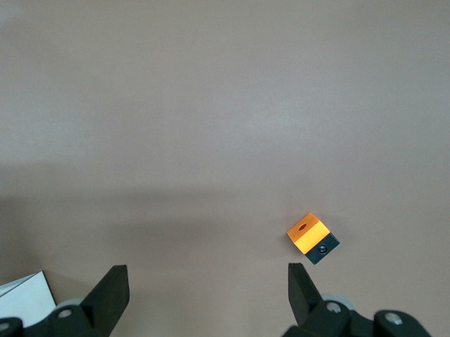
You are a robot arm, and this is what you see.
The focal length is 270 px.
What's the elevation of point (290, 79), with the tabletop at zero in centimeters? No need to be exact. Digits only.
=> 0
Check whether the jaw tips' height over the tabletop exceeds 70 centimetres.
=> no
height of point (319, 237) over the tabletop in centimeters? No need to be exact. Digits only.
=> 8
